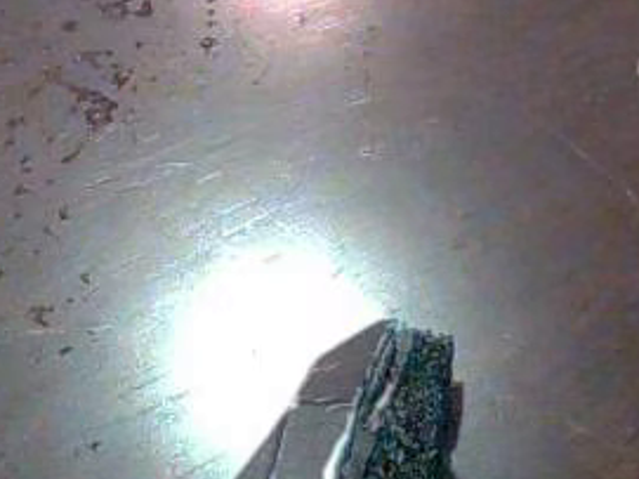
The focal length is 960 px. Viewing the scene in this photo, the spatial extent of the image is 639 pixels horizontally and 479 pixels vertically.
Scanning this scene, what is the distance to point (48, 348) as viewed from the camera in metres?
0.124

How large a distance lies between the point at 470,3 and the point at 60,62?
0.064m

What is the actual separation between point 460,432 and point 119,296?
0.047m

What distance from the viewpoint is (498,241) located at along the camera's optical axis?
12.8cm

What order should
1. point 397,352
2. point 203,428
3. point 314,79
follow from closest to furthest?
1. point 397,352
2. point 203,428
3. point 314,79

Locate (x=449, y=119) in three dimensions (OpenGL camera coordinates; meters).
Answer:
(0.019, 0.018, -0.141)

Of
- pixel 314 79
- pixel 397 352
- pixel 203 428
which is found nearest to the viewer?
pixel 397 352

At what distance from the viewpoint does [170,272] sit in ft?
0.423

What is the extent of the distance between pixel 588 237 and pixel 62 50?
8.5cm

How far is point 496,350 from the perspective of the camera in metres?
0.120

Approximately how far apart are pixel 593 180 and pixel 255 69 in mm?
53

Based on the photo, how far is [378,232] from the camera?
0.130 metres

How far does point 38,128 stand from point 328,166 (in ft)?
0.139

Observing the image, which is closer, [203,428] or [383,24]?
[203,428]

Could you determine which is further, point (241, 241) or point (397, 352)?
point (241, 241)

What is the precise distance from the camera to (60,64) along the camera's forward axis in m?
0.152

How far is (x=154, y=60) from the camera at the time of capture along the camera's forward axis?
15.1 centimetres

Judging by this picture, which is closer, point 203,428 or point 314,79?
point 203,428

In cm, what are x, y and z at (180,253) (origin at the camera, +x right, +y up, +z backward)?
(-1.8, -0.2, -13.0)

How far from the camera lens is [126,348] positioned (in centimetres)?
12.3

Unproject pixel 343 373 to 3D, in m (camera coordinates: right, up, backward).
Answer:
(0.002, -0.013, -0.093)

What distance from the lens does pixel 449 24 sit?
0.152 meters

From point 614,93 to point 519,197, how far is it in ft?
0.084
